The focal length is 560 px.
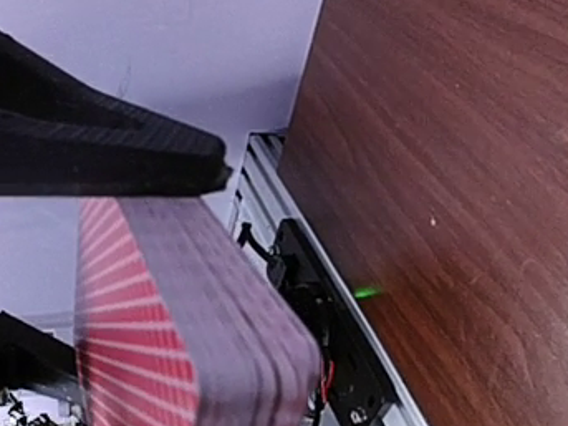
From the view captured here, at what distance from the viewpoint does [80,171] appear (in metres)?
0.083

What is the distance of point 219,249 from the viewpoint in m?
0.077

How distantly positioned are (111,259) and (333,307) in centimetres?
34.5

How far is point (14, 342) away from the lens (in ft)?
0.476

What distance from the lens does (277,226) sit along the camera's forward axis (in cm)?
53.6

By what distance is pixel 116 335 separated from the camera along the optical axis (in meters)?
0.089

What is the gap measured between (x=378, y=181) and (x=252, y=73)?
210 mm

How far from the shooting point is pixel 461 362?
0.312 meters

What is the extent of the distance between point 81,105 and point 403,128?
279mm

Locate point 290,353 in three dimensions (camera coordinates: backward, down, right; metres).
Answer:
(-0.059, 0.015, 0.001)

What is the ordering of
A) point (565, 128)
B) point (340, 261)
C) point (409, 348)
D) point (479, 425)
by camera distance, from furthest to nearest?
point (340, 261) > point (409, 348) > point (479, 425) > point (565, 128)

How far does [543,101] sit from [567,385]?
136 mm

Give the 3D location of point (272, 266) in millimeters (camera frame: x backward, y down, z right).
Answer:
(-509, 48, -10)

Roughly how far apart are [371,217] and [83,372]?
0.290m

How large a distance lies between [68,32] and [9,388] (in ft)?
1.255

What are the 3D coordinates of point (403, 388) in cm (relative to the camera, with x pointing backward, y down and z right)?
(-36.3, 11.8, 8.2)

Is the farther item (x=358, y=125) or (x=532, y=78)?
(x=358, y=125)

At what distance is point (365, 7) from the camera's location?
0.386 meters

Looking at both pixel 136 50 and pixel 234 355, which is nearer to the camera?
pixel 234 355

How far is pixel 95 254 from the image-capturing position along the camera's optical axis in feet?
0.358

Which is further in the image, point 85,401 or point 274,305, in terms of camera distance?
point 85,401

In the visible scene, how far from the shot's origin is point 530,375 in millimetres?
263

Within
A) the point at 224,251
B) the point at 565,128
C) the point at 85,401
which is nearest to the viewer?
the point at 224,251
